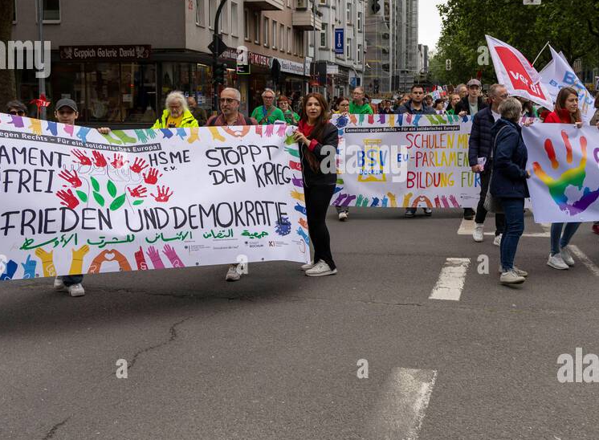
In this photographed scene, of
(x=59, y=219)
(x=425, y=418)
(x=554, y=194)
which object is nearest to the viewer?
(x=425, y=418)

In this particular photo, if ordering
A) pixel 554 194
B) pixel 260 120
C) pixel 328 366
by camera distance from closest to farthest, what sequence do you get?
pixel 328 366 → pixel 554 194 → pixel 260 120

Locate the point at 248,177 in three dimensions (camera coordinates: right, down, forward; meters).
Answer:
(-0.46, -0.39, 7.41)

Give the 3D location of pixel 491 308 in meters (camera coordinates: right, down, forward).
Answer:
(1.58, 0.73, 6.59)

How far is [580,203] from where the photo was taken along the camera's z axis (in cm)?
838

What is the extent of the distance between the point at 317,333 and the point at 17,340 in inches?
84.6

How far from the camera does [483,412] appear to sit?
4.33 meters

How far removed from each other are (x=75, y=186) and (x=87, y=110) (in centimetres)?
3166

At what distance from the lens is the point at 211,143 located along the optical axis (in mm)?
7406

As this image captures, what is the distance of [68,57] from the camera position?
119 feet

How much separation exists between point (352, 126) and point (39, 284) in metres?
6.14

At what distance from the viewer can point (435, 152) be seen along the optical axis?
40.8 feet

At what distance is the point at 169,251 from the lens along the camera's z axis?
272 inches

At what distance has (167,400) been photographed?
467cm

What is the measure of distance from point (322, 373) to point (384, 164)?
7.80 meters

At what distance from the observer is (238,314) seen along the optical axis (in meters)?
6.61

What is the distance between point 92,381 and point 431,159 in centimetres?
830

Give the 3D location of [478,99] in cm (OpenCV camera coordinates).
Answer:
(306, -206, 1358)

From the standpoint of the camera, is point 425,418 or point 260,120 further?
point 260,120

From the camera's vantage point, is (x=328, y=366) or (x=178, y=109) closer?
(x=328, y=366)

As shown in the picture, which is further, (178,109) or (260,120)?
(260,120)

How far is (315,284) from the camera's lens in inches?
302

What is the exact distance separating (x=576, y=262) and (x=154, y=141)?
4548mm
